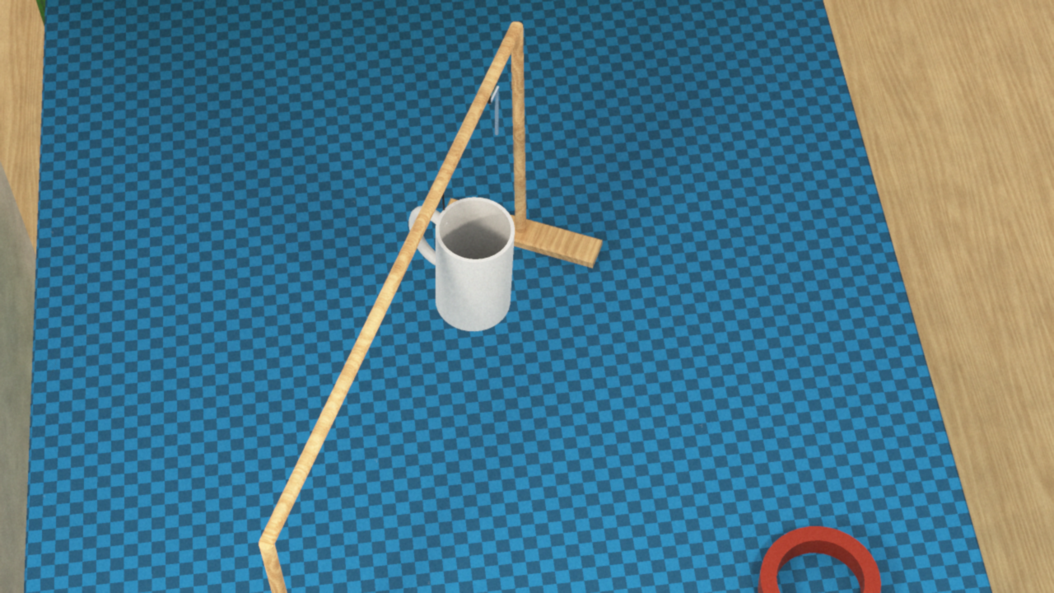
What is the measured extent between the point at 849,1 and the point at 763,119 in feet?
3.686

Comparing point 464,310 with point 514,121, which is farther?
point 514,121

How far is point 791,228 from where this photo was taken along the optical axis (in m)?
1.885

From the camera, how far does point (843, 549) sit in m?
1.657

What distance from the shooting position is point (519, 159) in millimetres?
1775

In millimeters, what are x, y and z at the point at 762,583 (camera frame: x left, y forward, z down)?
(-204, 1636, 248)

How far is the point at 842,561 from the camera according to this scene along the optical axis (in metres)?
1.672

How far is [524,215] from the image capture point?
184.8cm

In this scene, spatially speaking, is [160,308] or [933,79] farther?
[933,79]

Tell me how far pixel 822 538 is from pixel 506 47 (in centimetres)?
50.9

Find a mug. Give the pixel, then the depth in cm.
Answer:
[467, 280], 156.5 cm

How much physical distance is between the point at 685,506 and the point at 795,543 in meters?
0.108

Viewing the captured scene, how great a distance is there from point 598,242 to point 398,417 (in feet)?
0.887

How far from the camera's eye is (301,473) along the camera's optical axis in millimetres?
1378

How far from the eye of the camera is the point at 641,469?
1729 mm

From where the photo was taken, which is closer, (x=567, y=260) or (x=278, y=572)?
(x=278, y=572)

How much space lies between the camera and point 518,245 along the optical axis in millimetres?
1870

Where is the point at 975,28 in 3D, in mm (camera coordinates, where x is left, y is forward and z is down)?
(-707, 2983, -423)
